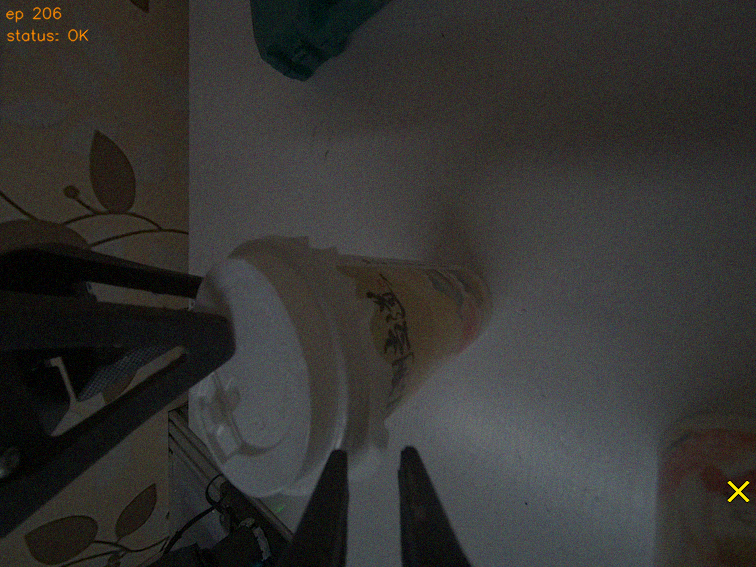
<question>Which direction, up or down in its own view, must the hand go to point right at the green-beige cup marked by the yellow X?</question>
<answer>Down</answer>
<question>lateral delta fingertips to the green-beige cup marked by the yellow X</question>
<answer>Right by 126 mm</answer>
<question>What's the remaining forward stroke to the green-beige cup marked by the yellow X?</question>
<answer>8 mm</answer>
